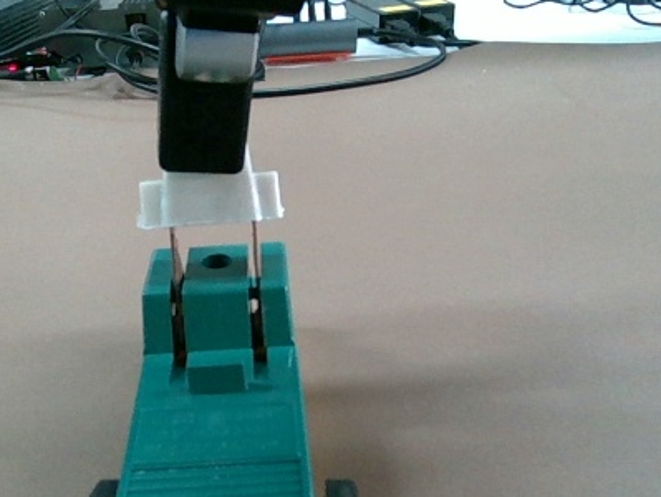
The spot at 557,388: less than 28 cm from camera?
Yes
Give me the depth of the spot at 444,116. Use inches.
17.5 in
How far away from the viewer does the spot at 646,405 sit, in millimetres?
198 mm
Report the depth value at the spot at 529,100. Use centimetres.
46.9 cm
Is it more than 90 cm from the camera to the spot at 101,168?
No
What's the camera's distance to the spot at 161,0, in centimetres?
13.9 cm
